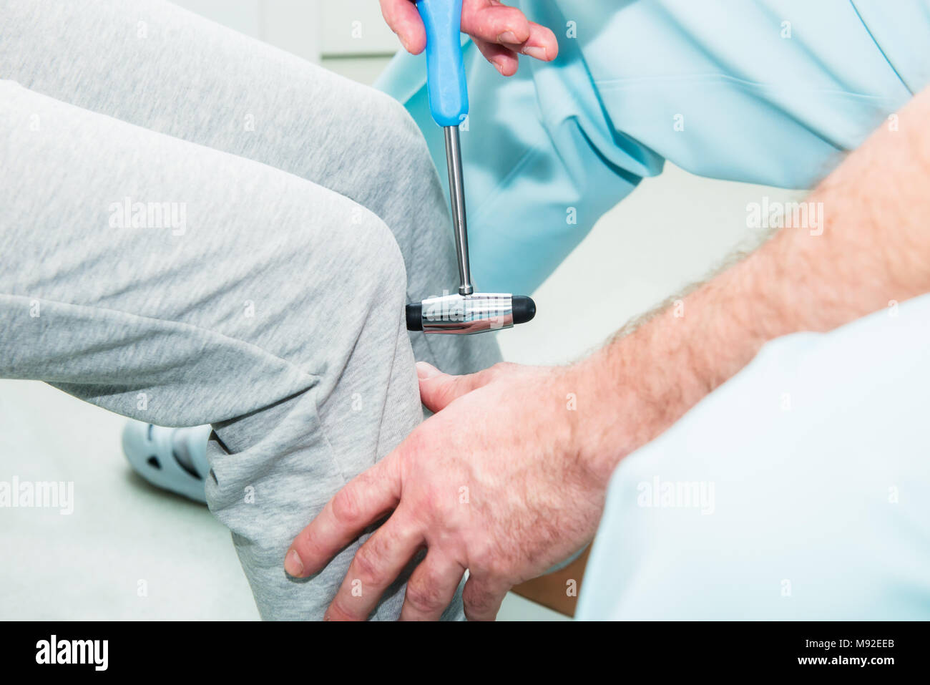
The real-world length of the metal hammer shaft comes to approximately 9.3 centimetres.
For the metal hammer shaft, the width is 0.7 centimetres.
